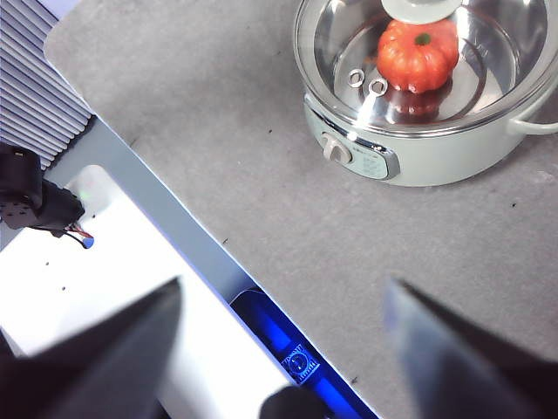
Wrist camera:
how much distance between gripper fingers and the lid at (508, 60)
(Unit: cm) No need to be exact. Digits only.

40

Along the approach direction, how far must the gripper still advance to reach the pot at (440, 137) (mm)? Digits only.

208

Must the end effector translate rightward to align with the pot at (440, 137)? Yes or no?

Yes

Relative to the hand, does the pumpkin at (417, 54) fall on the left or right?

right

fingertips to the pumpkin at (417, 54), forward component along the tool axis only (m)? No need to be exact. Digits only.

0.30

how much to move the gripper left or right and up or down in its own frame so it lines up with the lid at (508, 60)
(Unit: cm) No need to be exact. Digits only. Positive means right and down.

(23, -7)

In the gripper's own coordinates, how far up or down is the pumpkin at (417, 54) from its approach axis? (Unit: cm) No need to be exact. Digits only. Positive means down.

-7

